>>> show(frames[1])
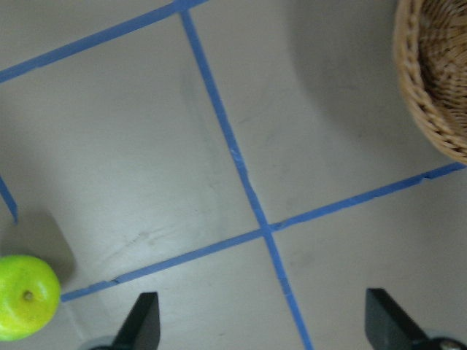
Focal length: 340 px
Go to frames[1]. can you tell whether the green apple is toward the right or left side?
Left.
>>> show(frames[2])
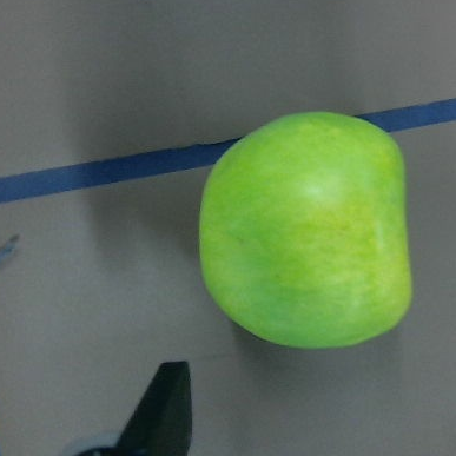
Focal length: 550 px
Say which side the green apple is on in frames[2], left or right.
Right.
